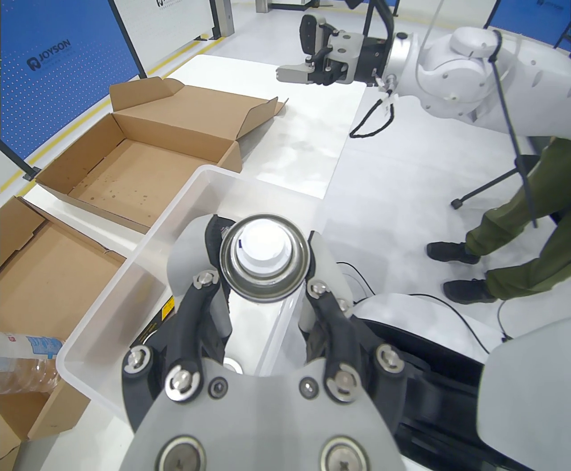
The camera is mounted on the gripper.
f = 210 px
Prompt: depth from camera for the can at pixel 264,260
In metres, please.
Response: about 0.097 metres

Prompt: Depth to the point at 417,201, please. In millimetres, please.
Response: about 1301 millimetres

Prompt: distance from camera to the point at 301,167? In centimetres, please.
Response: about 44.8 centimetres

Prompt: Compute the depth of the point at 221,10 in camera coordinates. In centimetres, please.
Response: about 271.8 centimetres

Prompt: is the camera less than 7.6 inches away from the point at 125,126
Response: no

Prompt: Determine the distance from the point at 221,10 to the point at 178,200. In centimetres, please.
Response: about 395.5 centimetres

